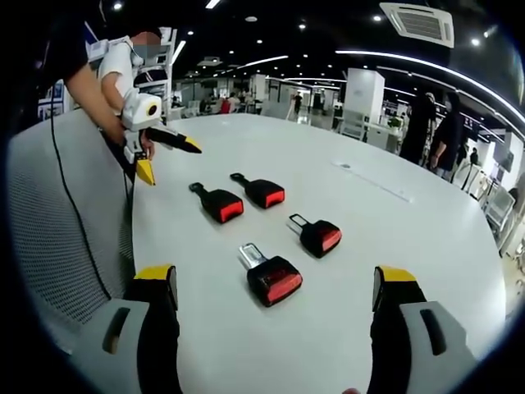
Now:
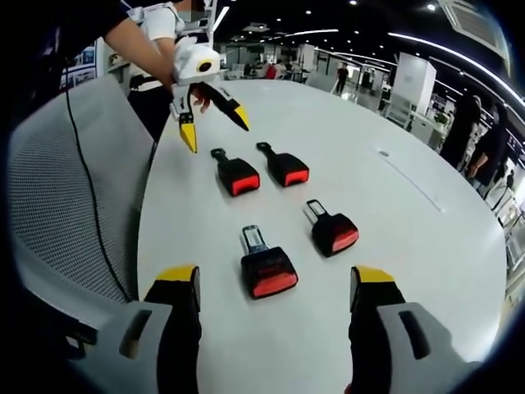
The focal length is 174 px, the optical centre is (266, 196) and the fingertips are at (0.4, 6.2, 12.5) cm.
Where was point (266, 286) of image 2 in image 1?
[277, 289]
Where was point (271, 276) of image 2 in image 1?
[280, 279]
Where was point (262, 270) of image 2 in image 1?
[270, 276]
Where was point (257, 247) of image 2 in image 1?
[258, 260]
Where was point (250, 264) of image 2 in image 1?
[257, 274]
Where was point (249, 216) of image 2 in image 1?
[241, 237]
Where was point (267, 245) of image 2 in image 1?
[266, 257]
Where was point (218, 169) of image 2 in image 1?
[201, 201]
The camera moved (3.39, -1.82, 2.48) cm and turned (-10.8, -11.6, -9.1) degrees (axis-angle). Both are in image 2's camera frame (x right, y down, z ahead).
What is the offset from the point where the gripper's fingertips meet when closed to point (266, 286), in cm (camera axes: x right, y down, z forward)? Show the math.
Match in image 1: (277, 289)
Lens distortion: small
Without the rotation = (277, 289) rotated by (10.8, 11.6, 9.1) degrees = (299, 255)
Shift in x = 299 - 266 = 33 px
Pixels from centre = 299 - 266 = 33 px
Depth = (focal length * move right - pixels from centre * move ahead) / shift = (174 * 3.39 - 33 * 2.48) / 33 = (589.86 - 81.84) / 33 = 508.02 / 33 = 15.4 cm
Right of the camera ~ 0.0 cm
Down from the camera ~ 8.8 cm
Offset = (right, down, depth) - fingertips = (0.0, 8.8, 15.4) - (0.4, 6.2, 12.5) = (-0.4, 2.6, 2.9) cm
Would closing now pinch that exact spot? no
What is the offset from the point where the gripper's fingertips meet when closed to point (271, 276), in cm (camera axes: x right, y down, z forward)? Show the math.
Match in image 1: (280, 279)
Lens distortion: small
Without the rotation = (280, 279) rotated by (10.8, 11.6, 9.1) degrees = (304, 247)
Shift in x = 304 - 271 = 33 px
Pixels from centre = 304 - 266 = 38 px
Depth = (focal length * move right - pixels from centre * move ahead) / shift = (174 * 3.39 - 38 * 2.48) / 33 = (589.86 - 94.24) / 33 = 495.62 / 33 = 15.0 cm
Right of the camera ~ 0.5 cm
Down from the camera ~ 7.4 cm
Offset = (right, down, depth) - fingertips = (0.5, 7.4, 15.0) - (0.4, 6.2, 12.5) = (0.1, 1.2, 2.5) cm
Would closing now pinch that exact spot? no
